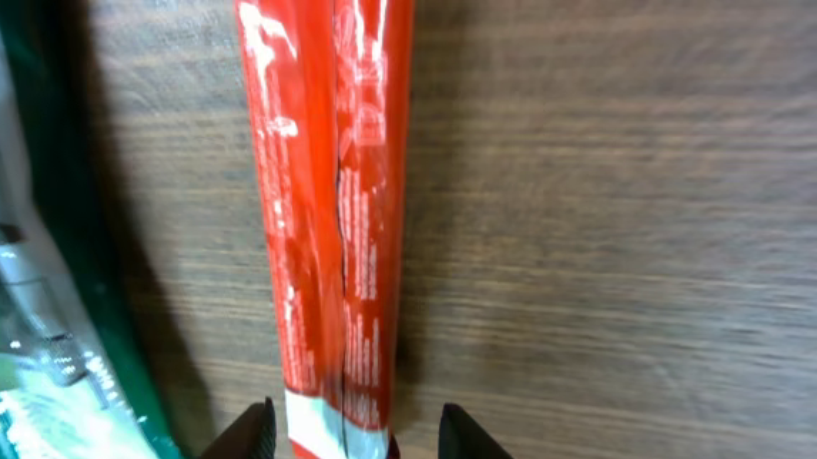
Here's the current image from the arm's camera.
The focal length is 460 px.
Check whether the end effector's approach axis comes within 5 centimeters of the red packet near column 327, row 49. No.
